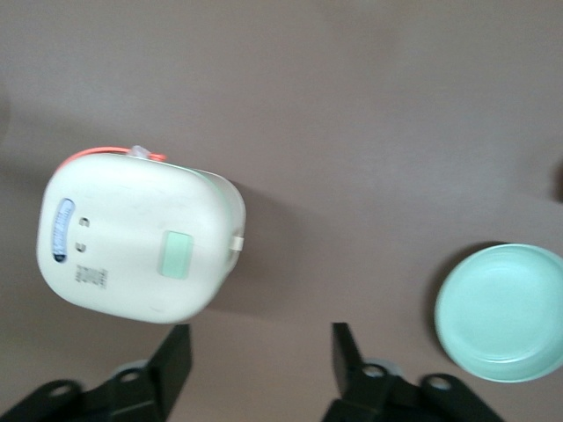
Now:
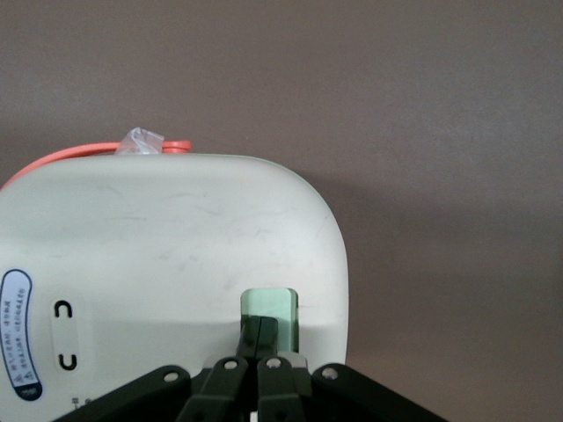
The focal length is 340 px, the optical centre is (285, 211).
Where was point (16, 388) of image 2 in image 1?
[54, 254]
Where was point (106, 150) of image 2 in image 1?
[121, 152]
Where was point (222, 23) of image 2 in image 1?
[213, 83]
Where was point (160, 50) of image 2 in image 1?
[172, 92]
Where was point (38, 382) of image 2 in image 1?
[65, 254]
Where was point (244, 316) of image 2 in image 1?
[164, 242]
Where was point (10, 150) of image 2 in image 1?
[66, 134]
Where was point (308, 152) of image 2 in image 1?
[251, 174]
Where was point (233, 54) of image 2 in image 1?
[216, 103]
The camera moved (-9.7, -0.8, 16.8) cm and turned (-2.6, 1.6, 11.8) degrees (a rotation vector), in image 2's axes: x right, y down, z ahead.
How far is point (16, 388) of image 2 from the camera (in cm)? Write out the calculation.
Same point in image 1: (54, 254)
Lens distortion: small
Without the rotation = (54, 254) rotated by (2.6, -1.6, -11.8) degrees = (54, 287)
Disparity in y = 287 - 388 = -101 px
Pixels from centre = 287 - 211 = 76 px
Depth = (focal length * move down - pixels from centre * move ahead) / disparity = (340 * (-0.8) - 76 * 16.8) / (-101) = (-272 - 1276.8) / (-101) = -1548.8 / (-101) = 15.3 cm
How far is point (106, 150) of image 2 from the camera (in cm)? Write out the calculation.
Same point in image 1: (121, 152)
Lens distortion: small
Without the rotation = (121, 152) rotated by (2.6, -1.6, -11.8) degrees = (98, 172)
Disparity in y = 172 - 150 = 22 px
Pixels from centre = 172 - 211 = -39 px
Depth = (focal length * move down - pixels from centre * move ahead) / disparity = (340 * (-0.8) - (-39) * 16.8) / 22 = (-272 - (-655.2)) / 22 = 383.2 / 22 = 17.4 cm
